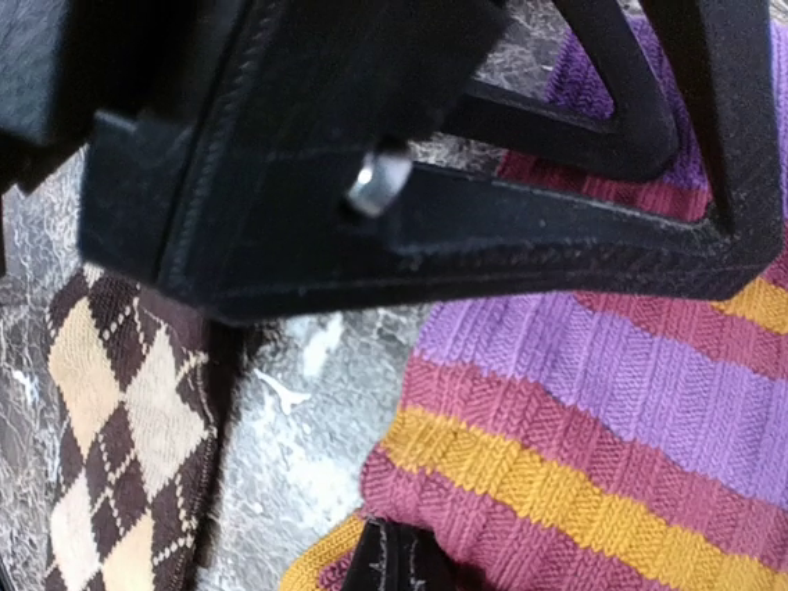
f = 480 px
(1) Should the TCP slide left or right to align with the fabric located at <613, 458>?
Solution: Right.
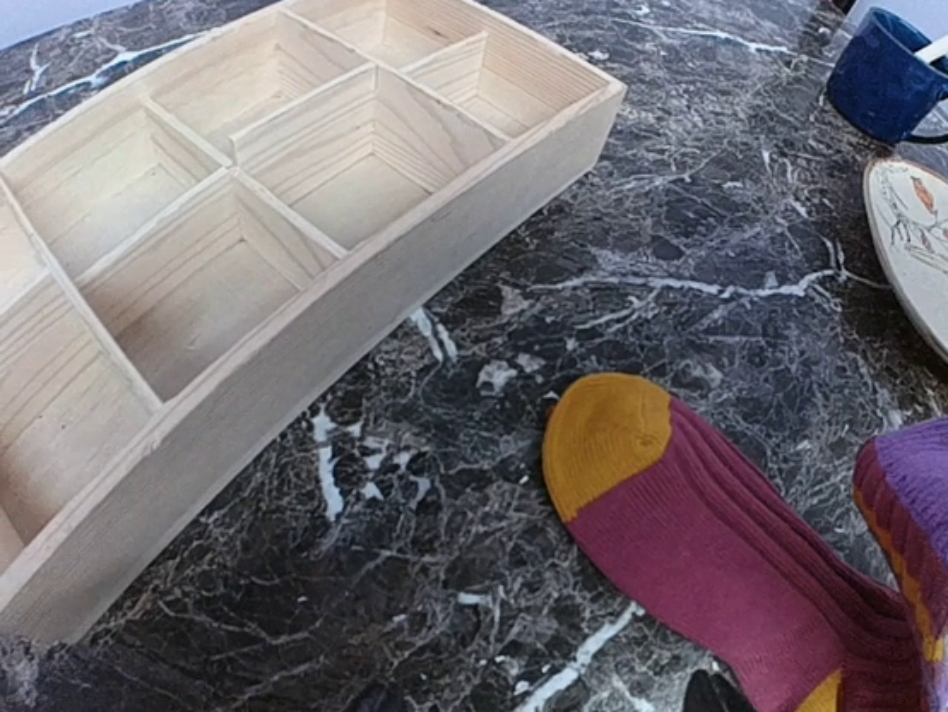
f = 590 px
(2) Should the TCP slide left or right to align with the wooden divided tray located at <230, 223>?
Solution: Left.
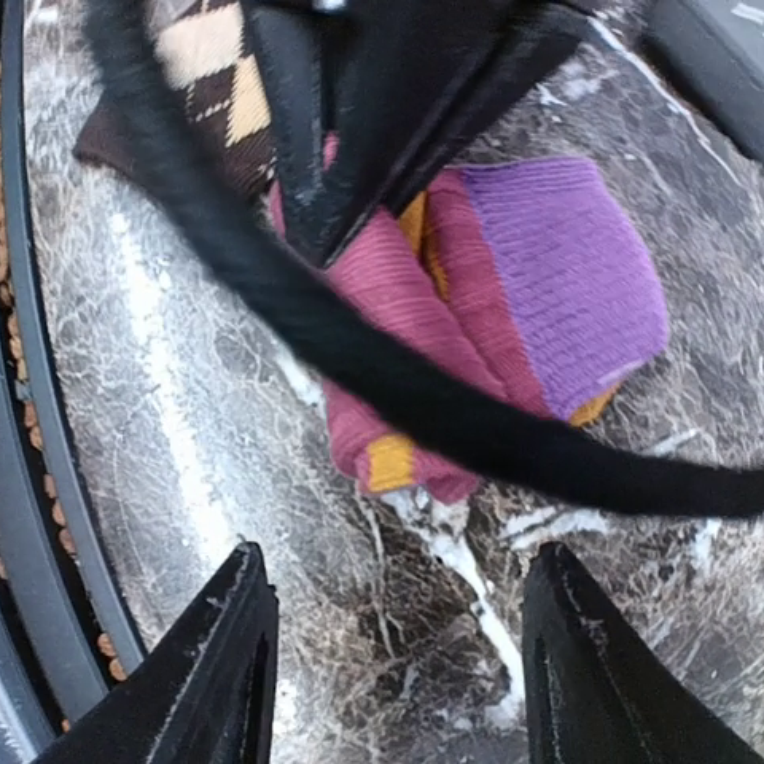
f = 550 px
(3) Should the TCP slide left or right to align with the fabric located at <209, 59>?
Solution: Left.
